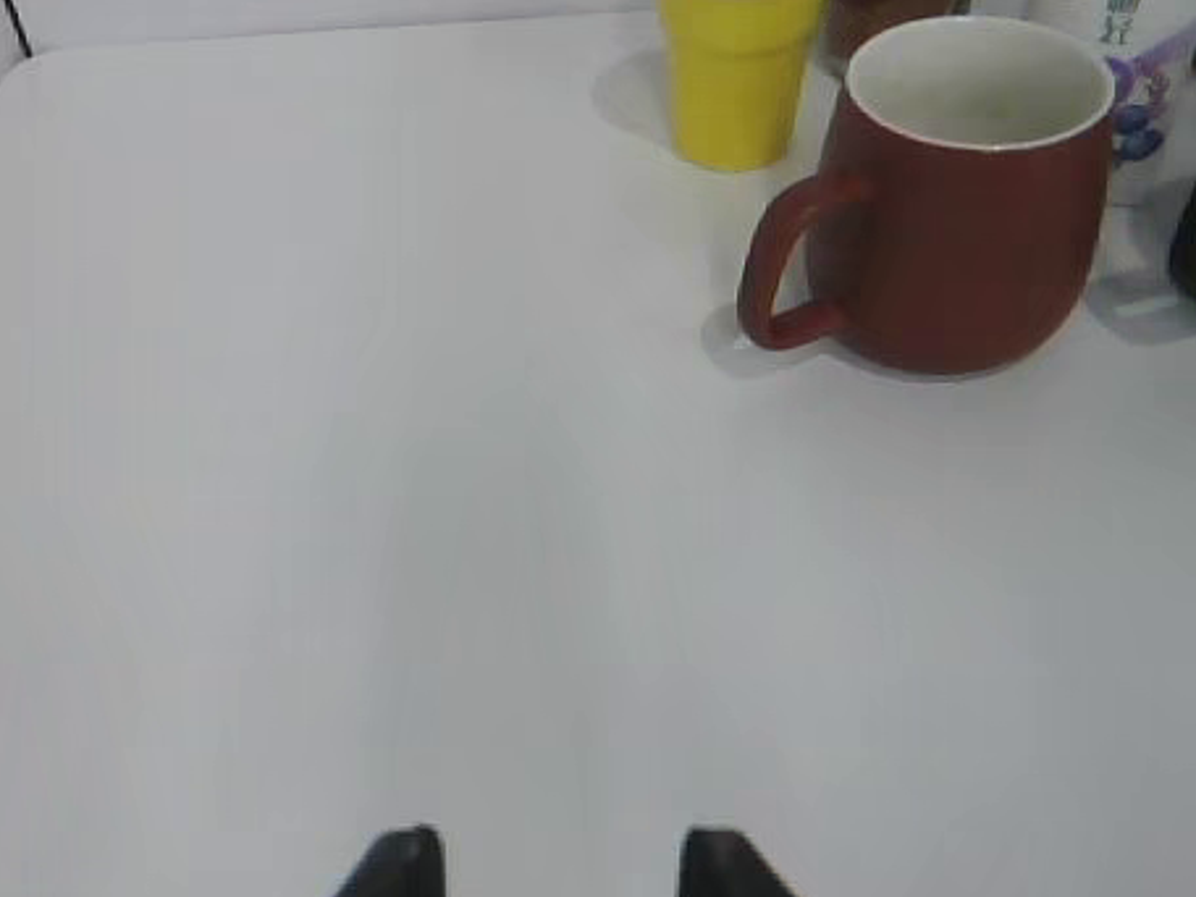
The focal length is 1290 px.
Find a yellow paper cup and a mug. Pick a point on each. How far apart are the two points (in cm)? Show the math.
Yellow paper cup: pixel (738, 43), depth ~ 46.8 cm
Mug: pixel (948, 221), depth ~ 37.6 cm
Gap across the image ~ 10.0 cm
Depth gap = 46.8 - 37.6 = 9.2 cm
Distance = sqrt(gap across the image**2 + depth gap**2) = sqrt(10.0**2 + 9.2**2) = 13.6 cm
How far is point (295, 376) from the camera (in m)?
0.447
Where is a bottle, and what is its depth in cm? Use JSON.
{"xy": [1144, 32], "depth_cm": 43.0}
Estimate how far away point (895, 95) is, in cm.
41.9
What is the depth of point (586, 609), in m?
0.368
